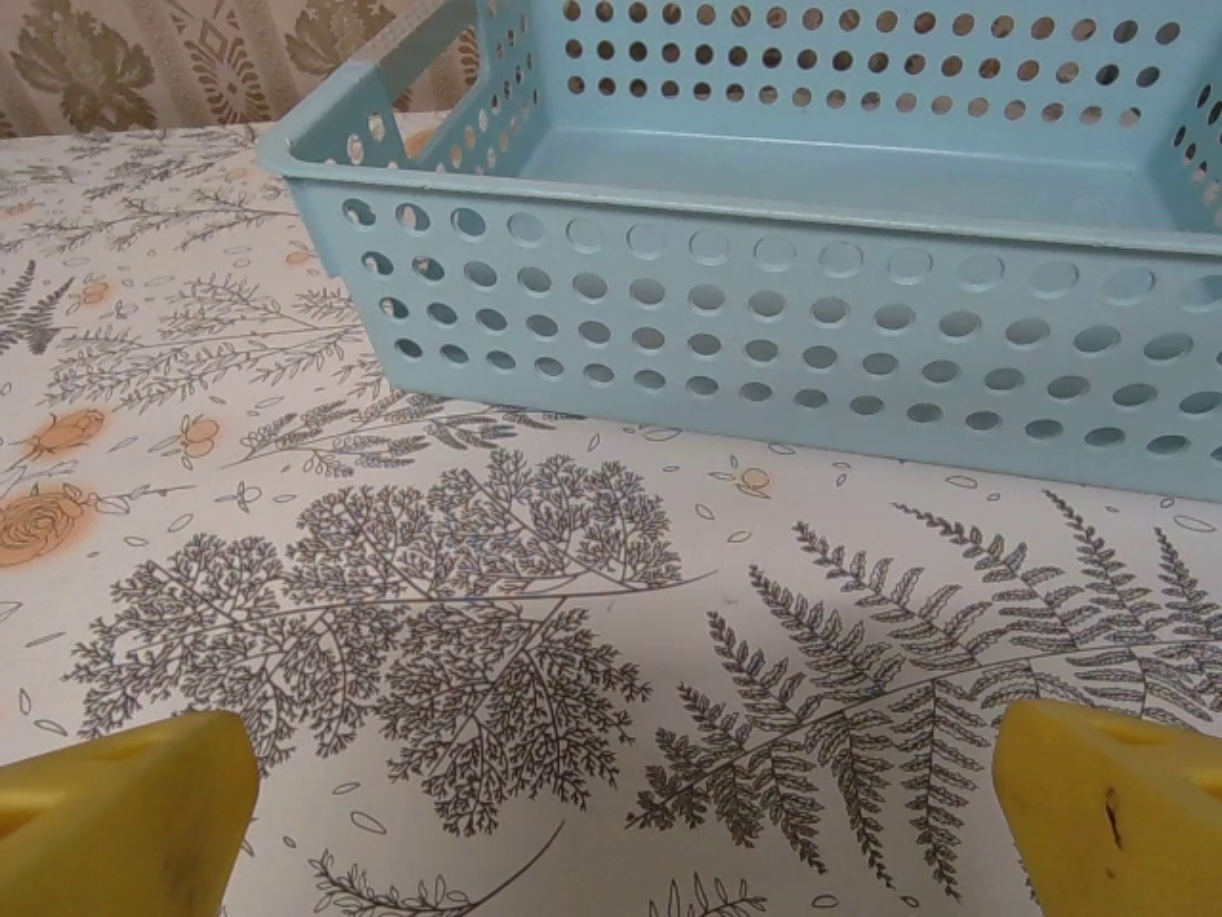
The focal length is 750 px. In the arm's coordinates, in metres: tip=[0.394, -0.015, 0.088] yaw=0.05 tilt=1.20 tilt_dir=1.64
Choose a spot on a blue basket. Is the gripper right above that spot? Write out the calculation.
Blue basket: at (905, 230)
Spot straight below the gripper: (640, 895)
Offset right in the image ≈ 0.062 m
Offset up in the image ≈ 0.104 m
Image right, in the arm's axes = (cos(yaw), sin(yaw)) = (cos(0.05), sin(0.05)) = (0.999, 0.050)
Image up, in the arm's axes = (-sin(yaw), cos(yaw)) = (-0.050, 0.999)
Move = offset right × image right + offset up × image up = 0.062 × (0.999, 0.050) + 0.104 × (-0.050, 0.999) = (0.057, 0.107) m
New position = tip + move = (0.394, -0.015) + (0.057, 0.107) = (0.451, 0.092) m
Distance to move = √(0.057² + 0.107²) = 0.121 m
Lined up (within 0.02 m)? 0.121 ≥ 0.02, so no
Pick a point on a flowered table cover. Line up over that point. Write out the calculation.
Flowered table cover: at (548, 663)
Spot straight below the gripper: (640, 895)
Offset right in the image ≈ -0.021 m
Offset up in the image ≈ 0.050 m
Image right, in the arm's axes = (cos(yaw), sin(yaw)) = (cos(0.05), sin(0.05)) = (0.999, 0.050)
Image up, in the arm's axes = (-sin(yaw), cos(yaw)) = (-0.050, 0.999)
Move = offset right × image right + offset up × image up = -0.021 × (0.999, 0.050) + 0.050 × (-0.050, 0.999) = (-0.023, 0.049) m
New position = tip + move = (0.394, -0.015) + (-0.023, 0.049) = (0.371, 0.034) m
Distance to move = √((-0.023)² + 0.049²) = 0.054 m
Lined up already (within 0.02 m)? 0.054 ≥ 0.02, so no
